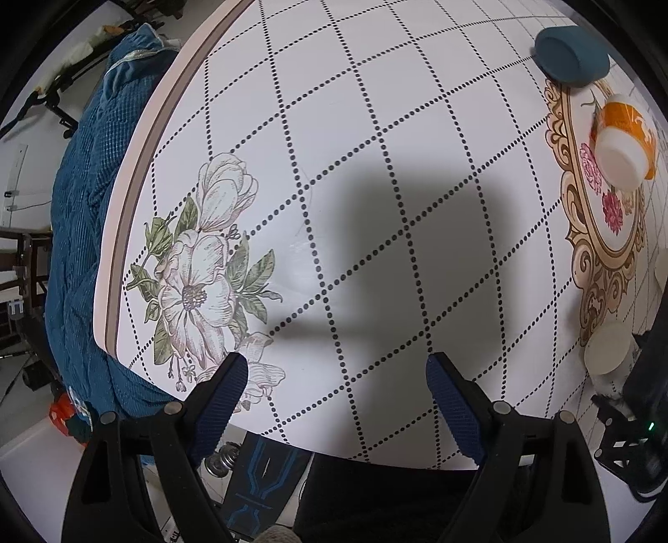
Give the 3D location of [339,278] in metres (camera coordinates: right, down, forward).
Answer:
(0.004, -0.003, 0.240)

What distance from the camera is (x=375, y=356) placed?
0.804 feet

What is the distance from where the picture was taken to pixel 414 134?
0.722 ft

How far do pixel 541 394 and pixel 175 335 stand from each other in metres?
0.48

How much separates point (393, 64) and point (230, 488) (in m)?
2.26

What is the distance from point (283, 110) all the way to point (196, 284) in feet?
0.69

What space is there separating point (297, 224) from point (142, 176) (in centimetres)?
22.7

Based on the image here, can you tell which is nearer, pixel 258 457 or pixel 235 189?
pixel 235 189

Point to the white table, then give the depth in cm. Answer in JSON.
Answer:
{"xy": [376, 125], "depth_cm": 22.2}

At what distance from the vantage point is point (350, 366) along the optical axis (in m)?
0.25

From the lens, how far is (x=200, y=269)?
0.25 metres

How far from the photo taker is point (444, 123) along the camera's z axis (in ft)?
0.71

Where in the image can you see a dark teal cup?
(570,54)

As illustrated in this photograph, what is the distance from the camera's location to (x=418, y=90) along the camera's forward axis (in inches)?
8.37

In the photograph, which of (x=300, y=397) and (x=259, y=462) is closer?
(x=300, y=397)

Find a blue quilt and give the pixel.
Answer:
[83, 208]

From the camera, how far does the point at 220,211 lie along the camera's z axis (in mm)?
241

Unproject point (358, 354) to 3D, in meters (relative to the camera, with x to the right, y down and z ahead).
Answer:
(0.023, 0.072, 0.246)

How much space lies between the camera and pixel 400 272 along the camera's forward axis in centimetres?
23.6

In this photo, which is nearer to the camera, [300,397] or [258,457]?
[300,397]
